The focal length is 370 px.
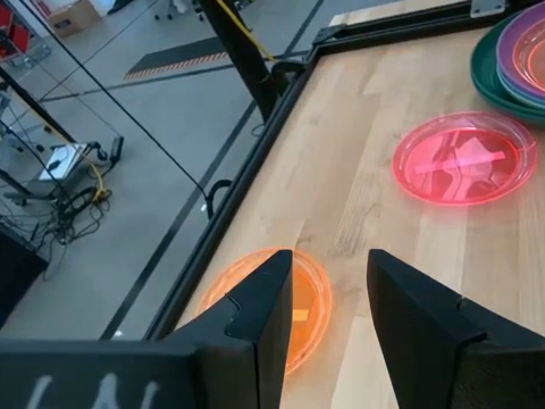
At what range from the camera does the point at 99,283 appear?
2054 mm

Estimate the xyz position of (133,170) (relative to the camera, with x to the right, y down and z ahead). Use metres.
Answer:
(-1.003, -0.242, 2.739)

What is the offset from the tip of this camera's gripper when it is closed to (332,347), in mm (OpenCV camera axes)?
(40, 117, 240)

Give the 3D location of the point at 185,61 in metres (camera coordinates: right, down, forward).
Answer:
(-0.873, -1.441, 3.792)

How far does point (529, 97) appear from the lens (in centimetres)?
39.1

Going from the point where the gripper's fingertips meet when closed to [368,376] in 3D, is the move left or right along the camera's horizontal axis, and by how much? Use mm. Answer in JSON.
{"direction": "right", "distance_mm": 67}

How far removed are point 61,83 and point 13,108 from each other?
1.238 m

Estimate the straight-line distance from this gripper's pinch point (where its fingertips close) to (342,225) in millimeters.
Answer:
340

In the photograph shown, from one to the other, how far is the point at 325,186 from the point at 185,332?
447 mm

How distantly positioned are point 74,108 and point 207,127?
225.0 cm

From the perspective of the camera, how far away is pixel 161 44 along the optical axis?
451.6 cm

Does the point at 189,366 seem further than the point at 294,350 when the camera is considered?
No

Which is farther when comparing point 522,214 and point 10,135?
point 10,135

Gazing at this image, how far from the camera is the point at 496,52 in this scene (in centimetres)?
43.0

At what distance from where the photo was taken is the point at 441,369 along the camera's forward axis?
64 mm

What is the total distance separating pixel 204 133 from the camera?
263.8cm

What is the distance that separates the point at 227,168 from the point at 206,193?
0.201m

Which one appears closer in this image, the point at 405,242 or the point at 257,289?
the point at 257,289

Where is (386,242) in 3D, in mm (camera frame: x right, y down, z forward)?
(127, 42, 401)

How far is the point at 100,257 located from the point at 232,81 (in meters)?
1.710

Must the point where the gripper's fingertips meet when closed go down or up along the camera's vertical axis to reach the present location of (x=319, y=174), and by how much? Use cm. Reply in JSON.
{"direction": "up", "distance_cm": 6.3}

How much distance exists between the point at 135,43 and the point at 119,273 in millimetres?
3977

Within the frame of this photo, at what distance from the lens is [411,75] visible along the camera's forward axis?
1.932 feet

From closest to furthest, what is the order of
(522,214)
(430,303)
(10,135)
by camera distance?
(430,303) < (522,214) < (10,135)

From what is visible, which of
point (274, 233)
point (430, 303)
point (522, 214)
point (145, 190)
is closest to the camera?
point (430, 303)

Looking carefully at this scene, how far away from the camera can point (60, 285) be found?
218.1 cm

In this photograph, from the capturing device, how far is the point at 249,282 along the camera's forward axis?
0.084 m
